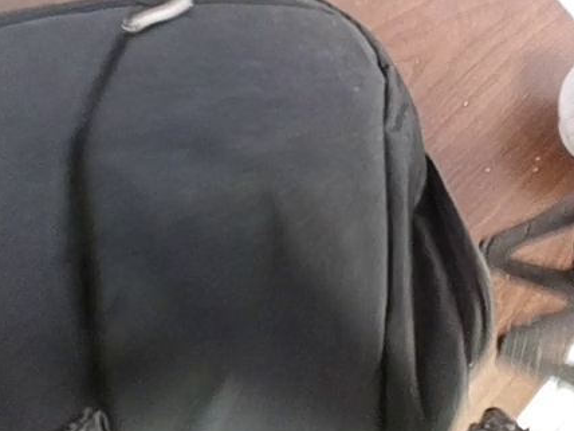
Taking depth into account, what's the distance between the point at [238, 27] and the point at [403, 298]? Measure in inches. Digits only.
4.7

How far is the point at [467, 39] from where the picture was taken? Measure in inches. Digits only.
14.9

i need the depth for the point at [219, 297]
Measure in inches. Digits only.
5.3

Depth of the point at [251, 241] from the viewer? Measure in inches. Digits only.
5.6

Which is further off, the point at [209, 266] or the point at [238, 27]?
point at [238, 27]

